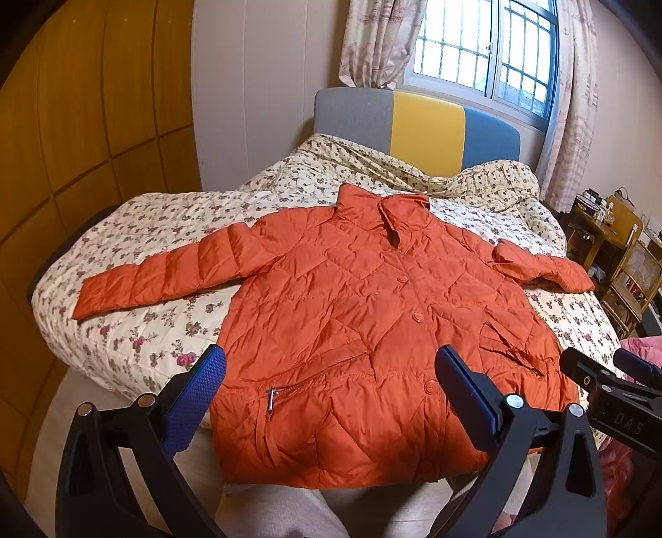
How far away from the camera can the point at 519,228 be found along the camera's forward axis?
0.788m

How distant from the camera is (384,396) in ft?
0.799

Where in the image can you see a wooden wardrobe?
(83, 124)

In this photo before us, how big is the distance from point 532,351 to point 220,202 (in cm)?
77.2

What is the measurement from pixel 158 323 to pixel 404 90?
5.130 ft

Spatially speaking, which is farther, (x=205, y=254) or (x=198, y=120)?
(x=198, y=120)

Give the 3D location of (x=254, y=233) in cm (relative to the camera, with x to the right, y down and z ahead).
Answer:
(-14.9, -8.6, 47.9)

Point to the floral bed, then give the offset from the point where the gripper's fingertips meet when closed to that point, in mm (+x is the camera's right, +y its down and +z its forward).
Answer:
(137,339), offset (-303, 63, 177)

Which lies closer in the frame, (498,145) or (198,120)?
(498,145)

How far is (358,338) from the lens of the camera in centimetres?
30.3

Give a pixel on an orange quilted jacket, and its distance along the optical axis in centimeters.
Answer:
[352,331], 31.2 centimeters

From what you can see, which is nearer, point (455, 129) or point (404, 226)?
point (404, 226)

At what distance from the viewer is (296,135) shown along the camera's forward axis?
142.2 cm

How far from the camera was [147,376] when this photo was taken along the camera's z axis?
11.16 inches

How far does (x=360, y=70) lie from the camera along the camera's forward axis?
101.8 cm

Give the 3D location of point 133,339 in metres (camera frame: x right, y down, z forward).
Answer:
(-0.313, 0.098, 0.307)

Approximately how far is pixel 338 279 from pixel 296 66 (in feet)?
4.790

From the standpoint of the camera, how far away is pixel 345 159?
1125 mm

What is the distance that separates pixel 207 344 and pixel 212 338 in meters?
0.011

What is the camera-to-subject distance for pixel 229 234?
45.6 cm
